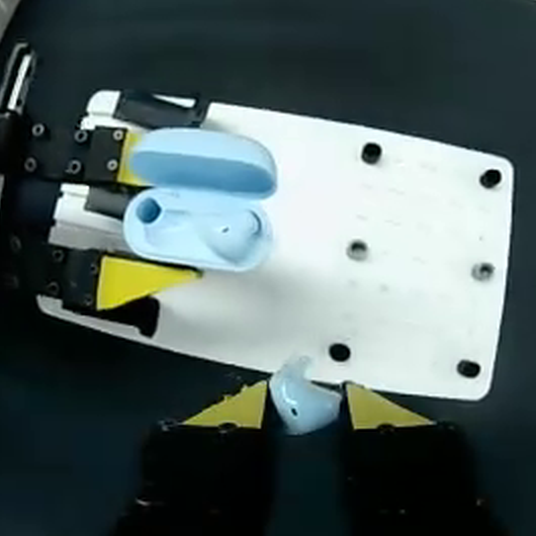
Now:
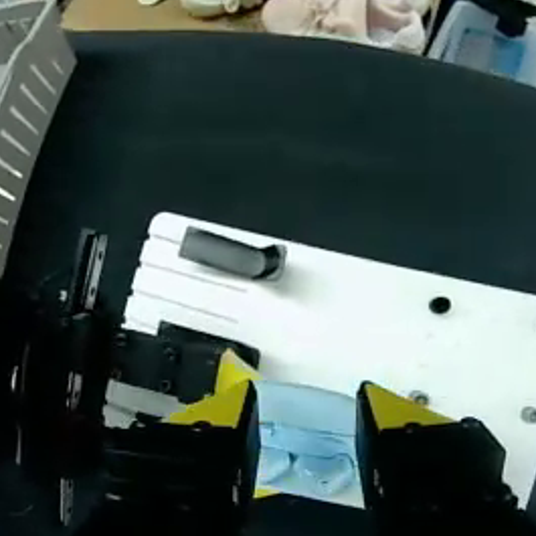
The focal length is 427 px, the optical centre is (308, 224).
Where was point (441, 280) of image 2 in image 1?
[372, 132]
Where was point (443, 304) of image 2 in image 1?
[375, 152]
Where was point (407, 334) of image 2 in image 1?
[340, 184]
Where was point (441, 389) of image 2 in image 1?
[382, 242]
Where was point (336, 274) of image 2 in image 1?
[265, 130]
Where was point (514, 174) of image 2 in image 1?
[443, 45]
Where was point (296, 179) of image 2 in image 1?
[227, 53]
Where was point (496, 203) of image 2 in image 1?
[426, 68]
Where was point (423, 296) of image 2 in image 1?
[354, 145]
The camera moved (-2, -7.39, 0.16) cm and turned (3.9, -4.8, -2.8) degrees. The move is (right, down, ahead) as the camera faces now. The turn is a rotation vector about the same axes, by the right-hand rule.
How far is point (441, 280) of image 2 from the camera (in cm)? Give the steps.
Same point in image 1: (372, 132)
Lens distortion: too large to triangulate
Depth ≈ 26.4 cm
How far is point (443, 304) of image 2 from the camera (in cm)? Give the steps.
Same point in image 1: (375, 152)
Lens distortion: too large to triangulate
Depth ≈ 25.6 cm
